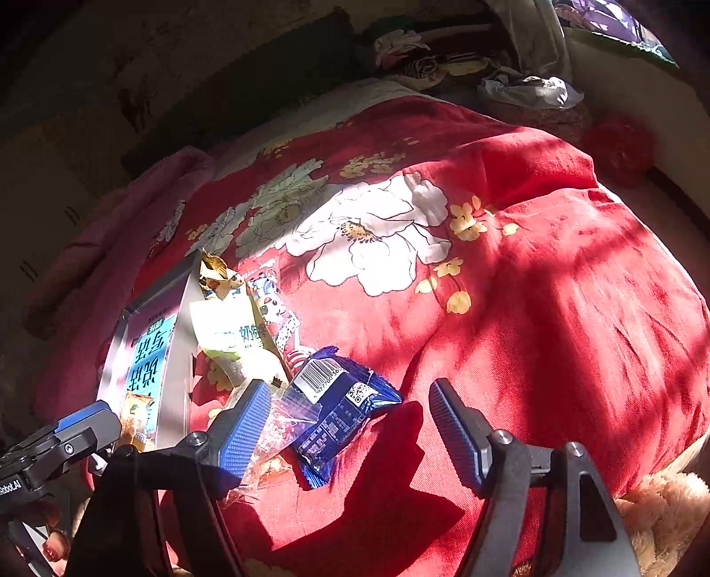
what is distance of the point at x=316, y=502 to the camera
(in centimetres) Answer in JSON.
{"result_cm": 12.7}
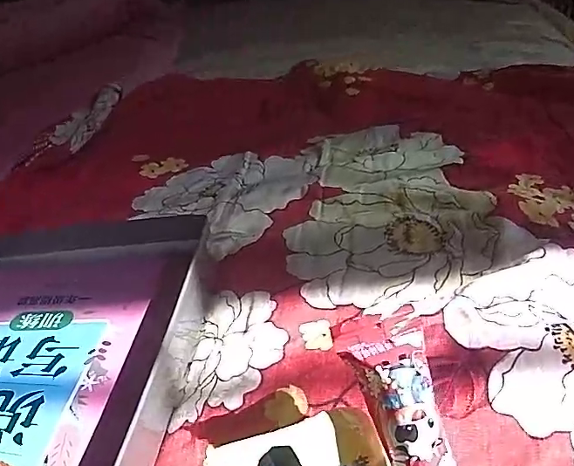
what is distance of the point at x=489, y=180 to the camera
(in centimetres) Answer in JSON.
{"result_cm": 40.8}
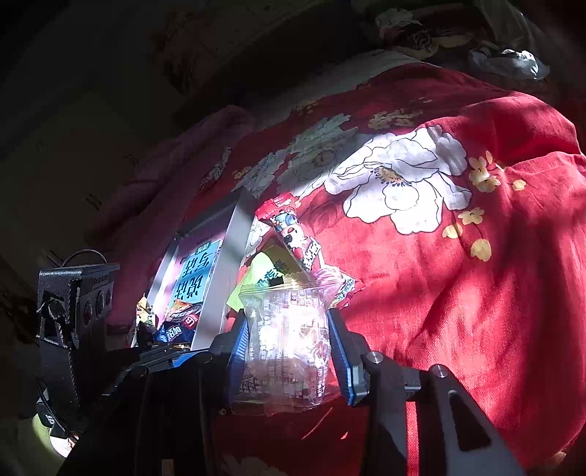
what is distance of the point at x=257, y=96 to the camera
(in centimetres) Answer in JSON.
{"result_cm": 170.2}
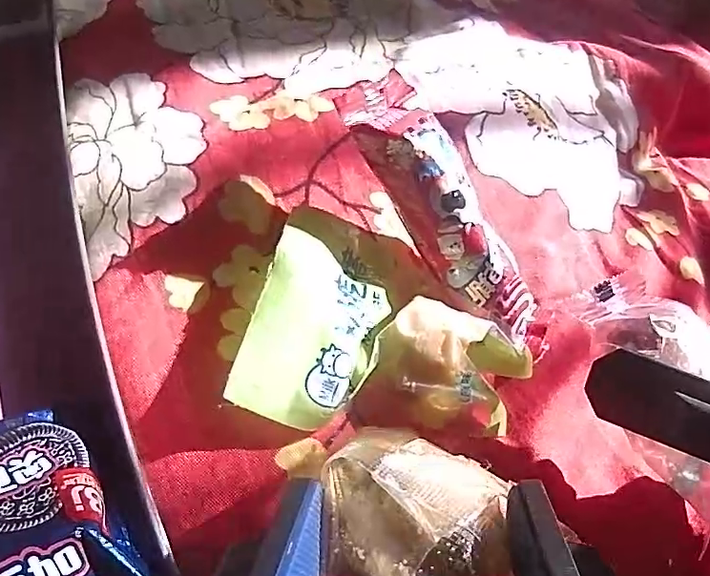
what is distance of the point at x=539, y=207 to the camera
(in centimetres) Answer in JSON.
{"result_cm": 24.5}
